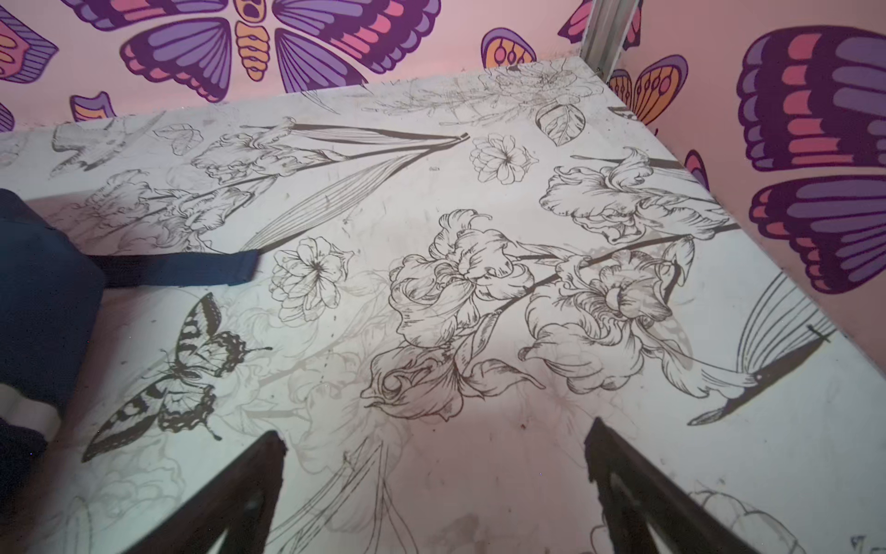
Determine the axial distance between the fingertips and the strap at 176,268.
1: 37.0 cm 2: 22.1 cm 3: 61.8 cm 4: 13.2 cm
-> 4: 13.2 cm
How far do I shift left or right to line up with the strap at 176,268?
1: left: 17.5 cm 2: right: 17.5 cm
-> 1: left: 17.5 cm
